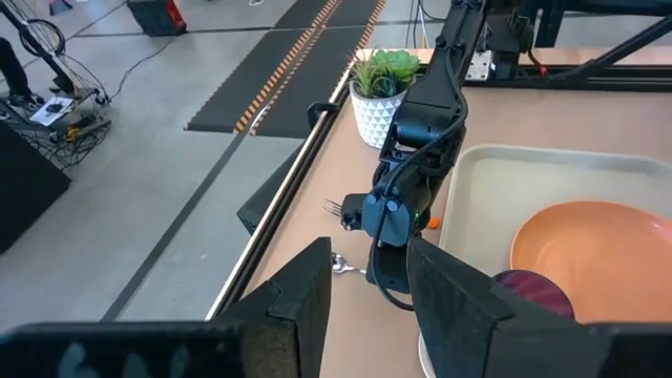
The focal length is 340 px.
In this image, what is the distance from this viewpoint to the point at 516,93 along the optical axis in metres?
0.841

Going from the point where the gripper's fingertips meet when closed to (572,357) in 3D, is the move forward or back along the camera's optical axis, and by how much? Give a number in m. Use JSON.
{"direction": "back", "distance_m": 0.069}

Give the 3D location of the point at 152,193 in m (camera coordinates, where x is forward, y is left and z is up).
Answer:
(2.258, 1.244, -0.008)

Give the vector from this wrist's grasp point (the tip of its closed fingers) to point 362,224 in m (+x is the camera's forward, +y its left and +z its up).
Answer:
(0.292, -0.018, -0.018)

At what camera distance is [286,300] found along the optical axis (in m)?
0.065

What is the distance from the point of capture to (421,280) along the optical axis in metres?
0.091

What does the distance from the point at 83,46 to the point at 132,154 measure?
109.94 inches

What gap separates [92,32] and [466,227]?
578.9 centimetres

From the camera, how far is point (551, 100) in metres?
0.805

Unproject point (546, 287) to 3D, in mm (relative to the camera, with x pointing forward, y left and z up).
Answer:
(356, -219, -100)

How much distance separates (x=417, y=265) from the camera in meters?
0.093

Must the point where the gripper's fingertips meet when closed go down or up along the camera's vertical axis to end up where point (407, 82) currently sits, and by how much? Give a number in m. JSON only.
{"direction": "up", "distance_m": 0.246}

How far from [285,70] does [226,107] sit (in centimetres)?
60.8

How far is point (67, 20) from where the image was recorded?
4.991m

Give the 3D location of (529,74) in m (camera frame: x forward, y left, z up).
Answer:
(0.884, -0.500, 0.311)

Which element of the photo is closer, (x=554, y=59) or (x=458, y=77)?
(x=458, y=77)

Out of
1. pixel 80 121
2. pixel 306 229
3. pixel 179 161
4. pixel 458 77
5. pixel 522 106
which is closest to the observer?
pixel 458 77

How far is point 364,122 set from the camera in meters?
0.736

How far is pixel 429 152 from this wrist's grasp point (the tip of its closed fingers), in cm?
28.2

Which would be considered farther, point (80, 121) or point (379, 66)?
point (80, 121)

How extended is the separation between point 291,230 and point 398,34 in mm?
2824

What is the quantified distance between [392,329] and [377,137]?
416mm

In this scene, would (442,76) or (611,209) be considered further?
(611,209)

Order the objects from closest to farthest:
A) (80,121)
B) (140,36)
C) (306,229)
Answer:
1. (306,229)
2. (80,121)
3. (140,36)

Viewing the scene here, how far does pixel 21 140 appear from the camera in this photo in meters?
2.155

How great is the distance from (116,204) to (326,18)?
2.611 m

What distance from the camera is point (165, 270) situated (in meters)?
1.822
